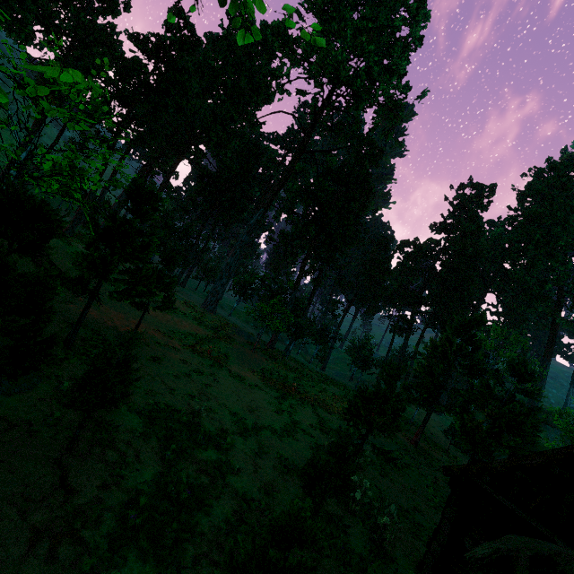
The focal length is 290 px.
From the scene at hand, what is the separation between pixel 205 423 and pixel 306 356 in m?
42.6

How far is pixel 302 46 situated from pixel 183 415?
120 ft

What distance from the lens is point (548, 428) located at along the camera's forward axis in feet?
176

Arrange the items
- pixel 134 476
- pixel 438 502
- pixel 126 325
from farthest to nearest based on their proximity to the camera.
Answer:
pixel 126 325 > pixel 438 502 > pixel 134 476

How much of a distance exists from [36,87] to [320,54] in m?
31.4

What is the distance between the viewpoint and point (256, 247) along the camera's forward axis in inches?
2458

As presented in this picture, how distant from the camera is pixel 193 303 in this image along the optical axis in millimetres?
32406

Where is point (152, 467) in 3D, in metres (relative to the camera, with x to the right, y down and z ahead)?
(-4.16, 5.60, 8.90)

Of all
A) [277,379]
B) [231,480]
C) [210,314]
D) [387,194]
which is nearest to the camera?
[231,480]

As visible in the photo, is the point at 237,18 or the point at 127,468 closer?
the point at 237,18

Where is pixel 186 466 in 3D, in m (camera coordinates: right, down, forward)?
(-3.36, 6.04, 9.64)

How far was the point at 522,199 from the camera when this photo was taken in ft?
143

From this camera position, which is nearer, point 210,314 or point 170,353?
point 170,353

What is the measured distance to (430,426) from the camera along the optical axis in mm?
34188

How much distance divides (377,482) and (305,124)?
188 ft

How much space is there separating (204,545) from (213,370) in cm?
1283

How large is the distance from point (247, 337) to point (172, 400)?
1770cm

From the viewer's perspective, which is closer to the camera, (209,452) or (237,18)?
(237,18)

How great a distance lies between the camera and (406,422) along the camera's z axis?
99.3 feet

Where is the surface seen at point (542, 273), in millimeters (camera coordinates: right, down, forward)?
(47509, -2588, 53438)

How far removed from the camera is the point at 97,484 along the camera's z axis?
294 inches

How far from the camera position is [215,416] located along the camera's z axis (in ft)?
45.6

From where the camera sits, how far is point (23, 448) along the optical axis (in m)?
7.47
